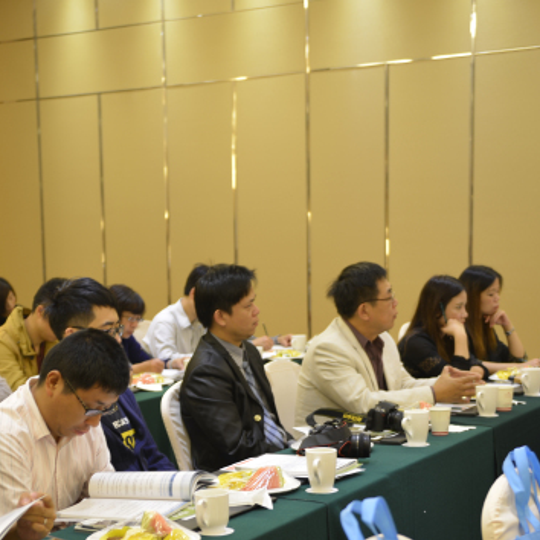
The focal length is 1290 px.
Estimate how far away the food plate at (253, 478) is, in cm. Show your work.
Edge pixels: (218, 480), (299, 481)
Physical size ≈ 22.1 cm
Size in the image = √((299 − 218)² + (481 − 480)²) = 81 px
Depth = focal length × physical size / size in the image = 1290 × 22.1 / 81 = 352.0 cm
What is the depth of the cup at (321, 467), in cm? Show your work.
Edge pixels: (321, 447), (321, 493)
Physical size ≈ 12.5 cm
Size in the image = 493 − 447 = 46 px
Depth = focal length × physical size / size in the image = 1290 × 12.5 / 46 = 350.5 cm
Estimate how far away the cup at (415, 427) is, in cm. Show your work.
Edge pixels: (415, 408), (415, 446)
Physical size ≈ 11.7 cm
Size in the image = 446 − 408 = 38 px
Depth = focal length × physical size / size in the image = 1290 × 11.7 / 38 = 397.2 cm
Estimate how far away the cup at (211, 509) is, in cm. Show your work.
Edge pixels: (213, 488), (213, 535)
Physical size ≈ 11.3 cm
Size in the image = 535 − 488 = 47 px
Depth = focal length × physical size / size in the image = 1290 × 11.3 / 47 = 310.1 cm
